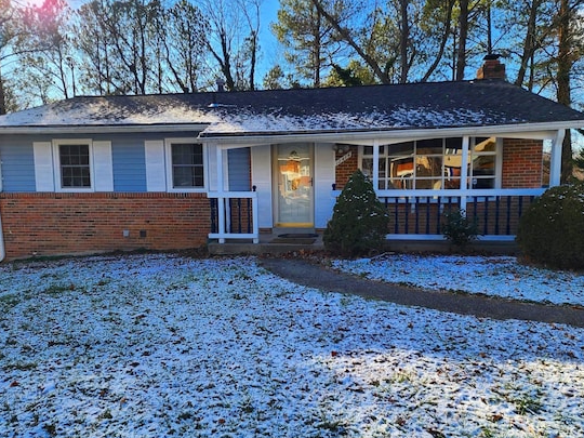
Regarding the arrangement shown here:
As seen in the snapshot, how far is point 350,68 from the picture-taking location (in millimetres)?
20404

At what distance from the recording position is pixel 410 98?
10.8 meters

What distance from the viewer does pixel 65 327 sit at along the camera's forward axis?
14.5 feet

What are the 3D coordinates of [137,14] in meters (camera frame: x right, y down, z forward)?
(-7.66, -10.13, 21.44)

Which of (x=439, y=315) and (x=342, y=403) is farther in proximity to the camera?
(x=439, y=315)

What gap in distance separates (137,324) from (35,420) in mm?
1799

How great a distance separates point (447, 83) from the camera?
11902 millimetres

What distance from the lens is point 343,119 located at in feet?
30.1

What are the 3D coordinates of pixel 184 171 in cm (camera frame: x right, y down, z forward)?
(-253, -111, 1003)

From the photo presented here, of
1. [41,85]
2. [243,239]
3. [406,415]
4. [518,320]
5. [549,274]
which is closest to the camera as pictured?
[406,415]

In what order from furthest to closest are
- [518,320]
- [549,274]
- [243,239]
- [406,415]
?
[243,239], [549,274], [518,320], [406,415]

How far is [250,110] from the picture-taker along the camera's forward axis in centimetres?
1069

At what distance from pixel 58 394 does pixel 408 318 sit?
320 cm

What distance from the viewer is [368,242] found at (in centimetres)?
751

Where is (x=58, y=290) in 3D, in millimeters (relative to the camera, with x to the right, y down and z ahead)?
(-3360, 1030, 6074)

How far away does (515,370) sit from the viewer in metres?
3.14

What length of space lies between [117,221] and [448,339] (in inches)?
328

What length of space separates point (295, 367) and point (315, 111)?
7.81 metres

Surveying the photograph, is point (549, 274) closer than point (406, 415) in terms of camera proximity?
No

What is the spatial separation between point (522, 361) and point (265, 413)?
2.07 meters

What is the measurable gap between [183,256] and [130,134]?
130 inches

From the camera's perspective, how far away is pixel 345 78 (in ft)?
60.0

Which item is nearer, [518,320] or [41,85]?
[518,320]
